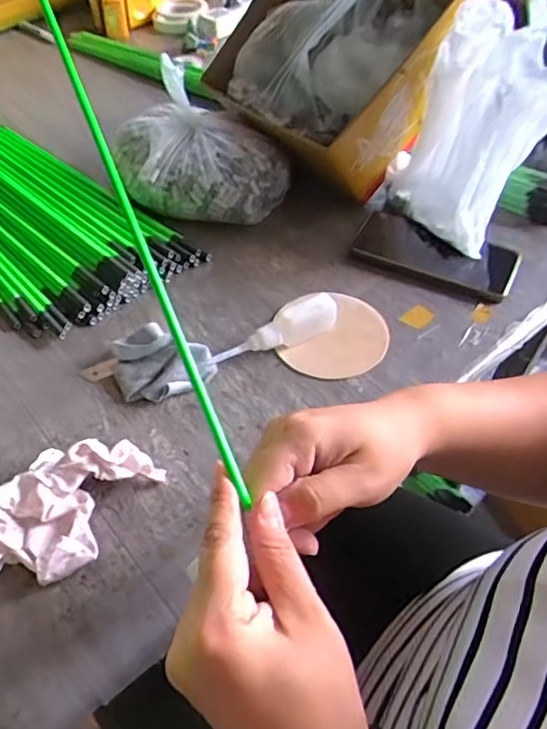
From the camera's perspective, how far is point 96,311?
1.727ft

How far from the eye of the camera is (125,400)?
469mm

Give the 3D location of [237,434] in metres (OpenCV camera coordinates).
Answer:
(-0.030, 0.058, 0.453)

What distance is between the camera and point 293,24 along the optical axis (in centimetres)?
57.1

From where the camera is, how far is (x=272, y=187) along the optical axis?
0.614m

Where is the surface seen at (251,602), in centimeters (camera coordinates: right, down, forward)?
(-0.9, 9.6, 22.3)

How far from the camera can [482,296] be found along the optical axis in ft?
1.765

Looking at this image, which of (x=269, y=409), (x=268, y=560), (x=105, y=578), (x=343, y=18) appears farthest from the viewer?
(x=343, y=18)

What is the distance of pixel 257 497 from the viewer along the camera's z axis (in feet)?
0.852

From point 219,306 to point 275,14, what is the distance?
30.3 centimetres

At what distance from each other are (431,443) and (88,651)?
0.249 meters

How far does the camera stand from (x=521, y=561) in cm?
29.2

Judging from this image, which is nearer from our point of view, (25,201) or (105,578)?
(105,578)

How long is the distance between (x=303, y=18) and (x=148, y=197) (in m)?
0.239

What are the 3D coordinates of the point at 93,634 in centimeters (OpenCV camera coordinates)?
(-11.7, 17.5, 35.0)

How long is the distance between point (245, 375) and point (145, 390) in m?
0.088

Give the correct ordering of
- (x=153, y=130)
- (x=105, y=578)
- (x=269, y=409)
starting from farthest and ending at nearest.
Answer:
(x=153, y=130), (x=269, y=409), (x=105, y=578)

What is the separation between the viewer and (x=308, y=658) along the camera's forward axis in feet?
0.712

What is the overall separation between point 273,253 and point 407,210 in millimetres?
149

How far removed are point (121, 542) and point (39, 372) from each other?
0.189m

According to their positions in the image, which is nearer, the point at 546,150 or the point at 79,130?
the point at 546,150

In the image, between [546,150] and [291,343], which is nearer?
[291,343]

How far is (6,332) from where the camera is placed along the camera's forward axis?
0.522 meters
